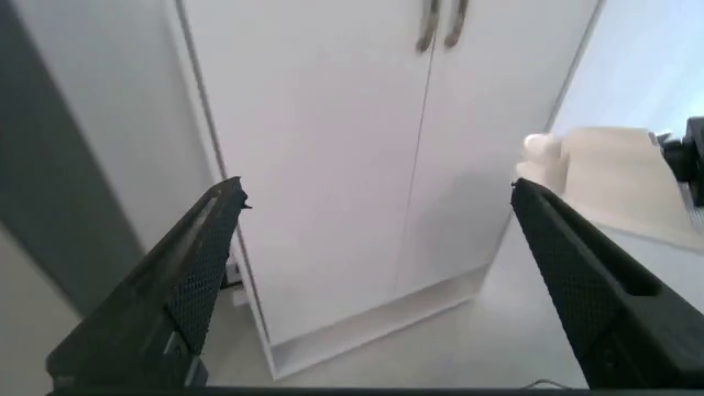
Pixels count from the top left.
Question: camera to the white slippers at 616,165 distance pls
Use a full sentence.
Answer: The white slippers at 616,165 is at a depth of 25.8cm.

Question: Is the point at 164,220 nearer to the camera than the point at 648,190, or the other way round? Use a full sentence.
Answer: Between the point at 164,220 and the point at 648,190, the nearer to the camera turns out to be the point at 648,190.

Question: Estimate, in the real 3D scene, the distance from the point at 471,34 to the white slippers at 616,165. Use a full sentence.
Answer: The distance separating the point at 471,34 and the white slippers at 616,165 is roughly 19.9cm.

